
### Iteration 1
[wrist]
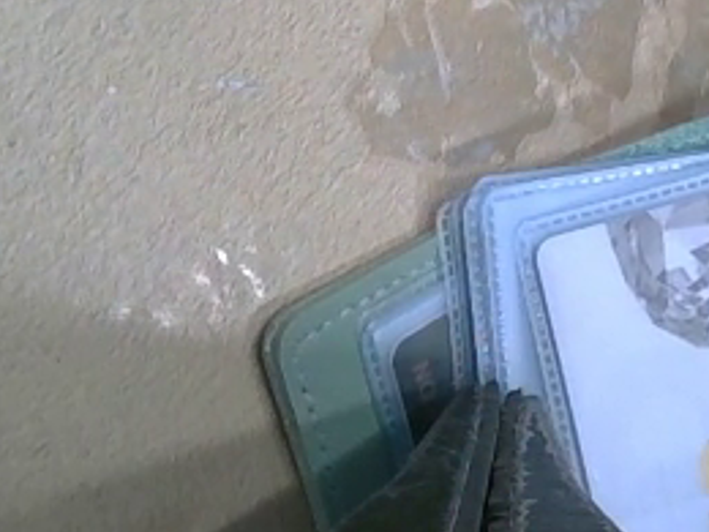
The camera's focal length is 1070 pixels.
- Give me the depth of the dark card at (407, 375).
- 0.145 metres
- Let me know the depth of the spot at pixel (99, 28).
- 0.117 metres

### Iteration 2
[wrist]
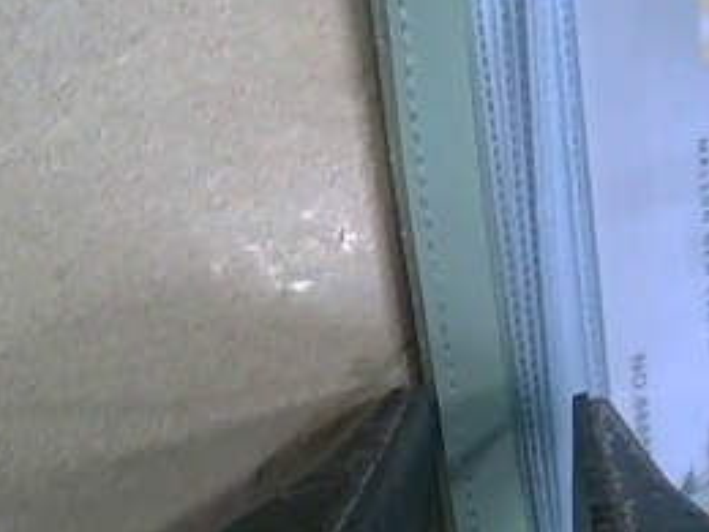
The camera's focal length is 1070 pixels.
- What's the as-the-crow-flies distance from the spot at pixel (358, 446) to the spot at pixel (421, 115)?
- 0.044 metres
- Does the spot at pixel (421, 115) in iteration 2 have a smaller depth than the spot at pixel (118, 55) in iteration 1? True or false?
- False

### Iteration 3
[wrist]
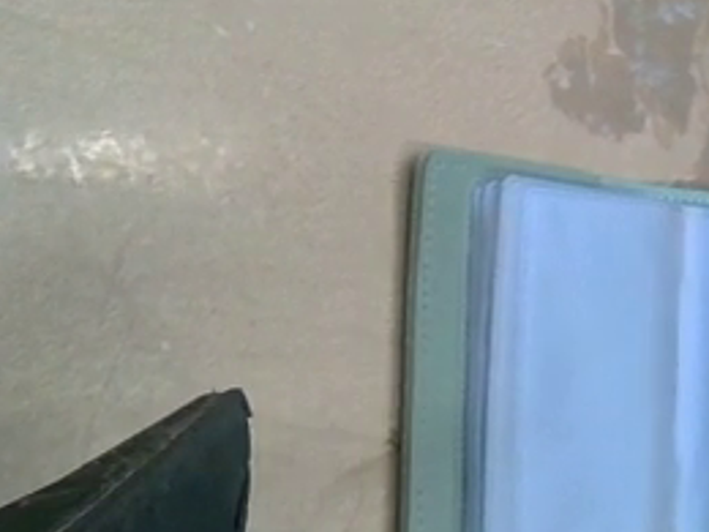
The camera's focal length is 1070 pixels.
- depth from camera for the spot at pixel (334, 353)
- 0.216 metres
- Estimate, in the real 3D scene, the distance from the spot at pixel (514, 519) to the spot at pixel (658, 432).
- 0.053 metres

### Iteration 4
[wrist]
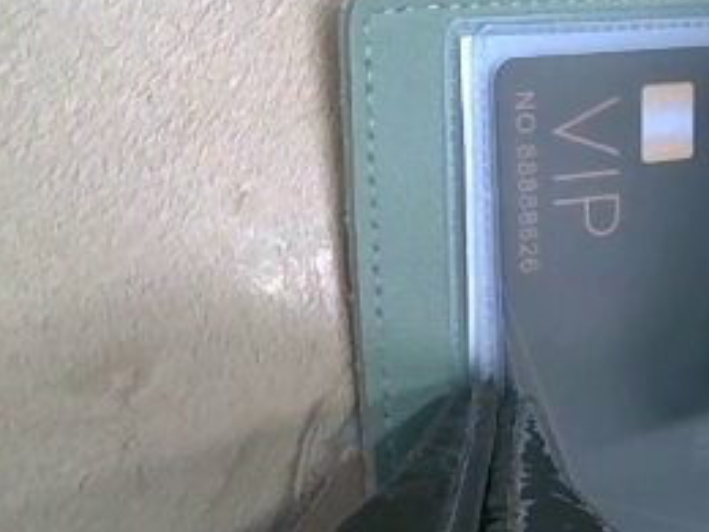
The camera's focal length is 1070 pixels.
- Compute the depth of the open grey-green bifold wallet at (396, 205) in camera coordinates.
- 0.138 metres
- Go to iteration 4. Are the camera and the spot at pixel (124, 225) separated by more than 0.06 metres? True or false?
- True
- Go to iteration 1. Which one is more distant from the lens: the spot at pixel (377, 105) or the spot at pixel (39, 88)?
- The spot at pixel (377, 105)
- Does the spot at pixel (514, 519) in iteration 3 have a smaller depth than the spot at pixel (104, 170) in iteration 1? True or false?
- False
